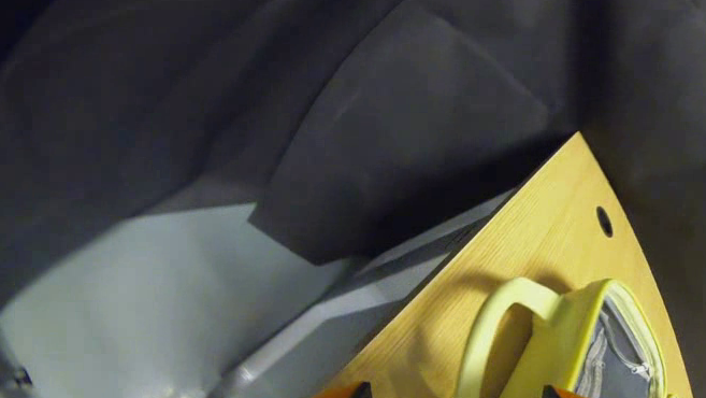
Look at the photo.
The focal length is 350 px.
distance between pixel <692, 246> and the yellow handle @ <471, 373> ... 62.9 cm.
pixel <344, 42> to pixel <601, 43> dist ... 41.9 cm.
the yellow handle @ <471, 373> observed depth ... 12.5 cm.
